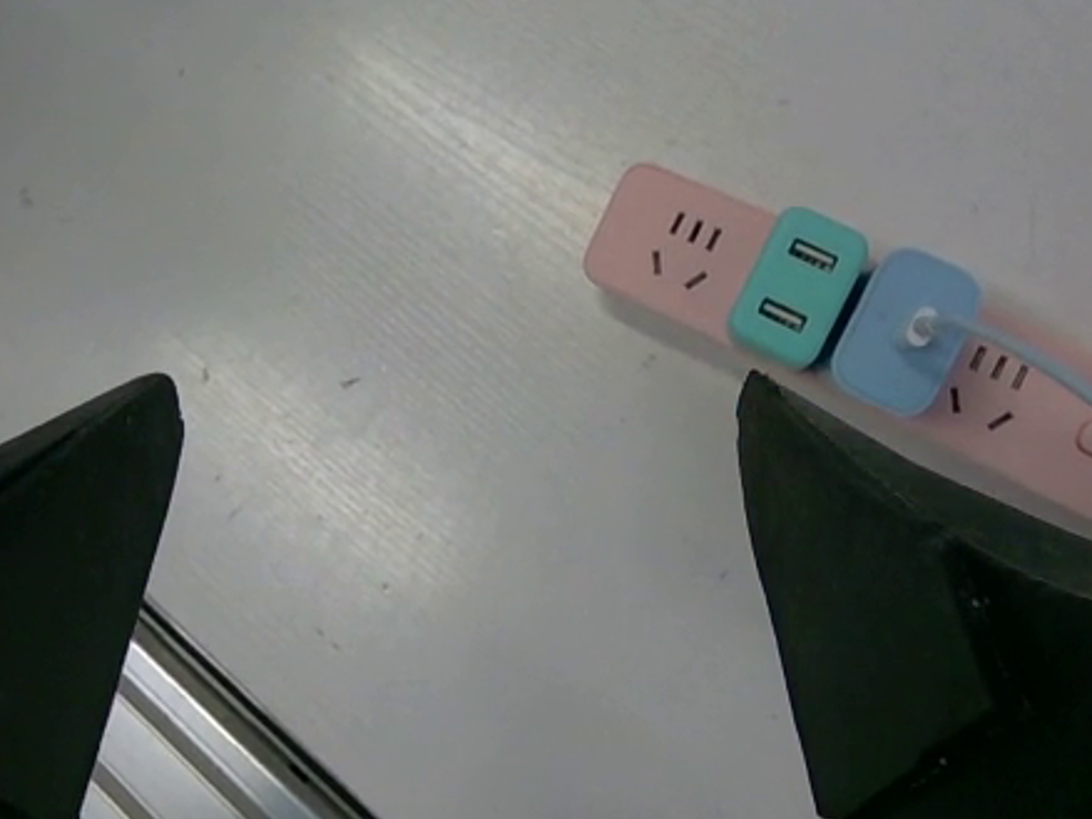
[request] To approach the pink power strip from the side away from the blue plug located at column 899, row 337, do I come in from the left or right, in the camera view?
[reply] left
[request] Asked to hand over the left-hand one of the two as seen in the picture, which would you give, the blue plug located at column 899, row 337 or the pink power strip?
[reply] the pink power strip
[request] If the left and right halves of the photo were swapped, would the teal plug located at column 794, row 287 end up in the left half?
[reply] yes
[request] If the camera turned toward the teal plug located at column 794, row 287 and badly overshot, from which edge of the view would the teal plug located at column 794, row 287 leave, right or left?
[reply] left
